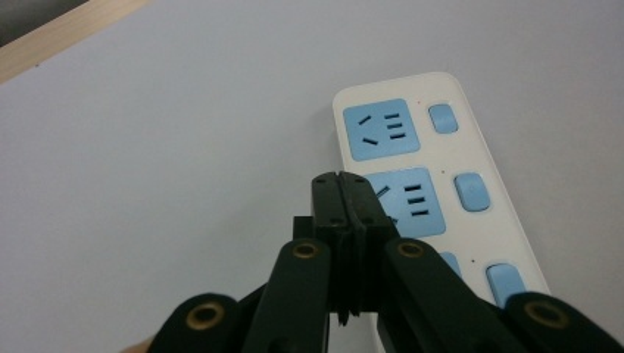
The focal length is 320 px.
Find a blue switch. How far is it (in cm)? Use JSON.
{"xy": [471, 187], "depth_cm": 14.4}
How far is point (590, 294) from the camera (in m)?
0.145
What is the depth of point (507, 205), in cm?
14.1
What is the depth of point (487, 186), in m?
0.145
